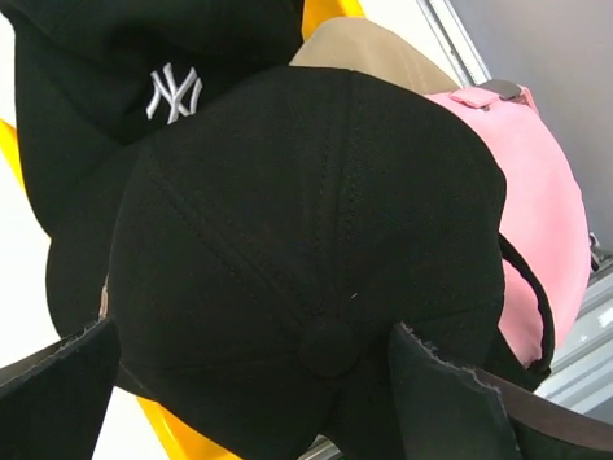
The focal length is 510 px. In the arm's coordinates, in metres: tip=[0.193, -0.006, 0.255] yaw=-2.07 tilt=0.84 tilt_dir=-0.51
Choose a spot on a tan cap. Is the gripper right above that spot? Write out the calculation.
Tan cap: at (358, 49)
Spot straight below the gripper: (252, 336)
Offset right in the picture ~ 0.052 m
Offset up in the picture ~ 0.136 m
Picture right, in the arm's axes = (cos(yaw), sin(yaw)) = (cos(-2.07), sin(-2.07)) = (-0.479, -0.878)
Picture up, in the arm's axes = (-sin(yaw), cos(yaw)) = (0.878, -0.479)
Move = offset right * picture right + offset up * picture up = 0.052 * (-0.479, -0.878) + 0.136 * (0.878, -0.479) = (0.095, -0.111) m
Goal = tip + move = (0.193, -0.006) + (0.095, -0.111) = (0.288, -0.117) m
Distance to move = sqrt(0.095**2 + (-0.111)**2) = 0.146 m
Lined up (within 0.02 m)? 0.146 >= 0.02, so no
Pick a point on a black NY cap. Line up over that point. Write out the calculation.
Black NY cap: at (118, 39)
Spot straight below the gripper: (252, 336)
Offset right in the picture ~ -0.069 m
Offset up in the picture ~ 0.128 m
Picture right, in the arm's axes = (cos(yaw), sin(yaw)) = (cos(-2.07), sin(-2.07)) = (-0.479, -0.878)
Picture up, in the arm's axes = (-sin(yaw), cos(yaw)) = (0.878, -0.479)
Move = offset right * picture right + offset up * picture up = -0.069 * (-0.479, -0.878) + 0.128 * (0.878, -0.479) = (0.145, -0.001) m
Goal = tip + move = (0.193, -0.006) + (0.145, -0.001) = (0.338, -0.007) m
Distance to move = sqrt(0.145**2 + (-0.001)**2) = 0.145 m
Lined up before the move (within 0.02 m)? 0.145 >= 0.02, so no
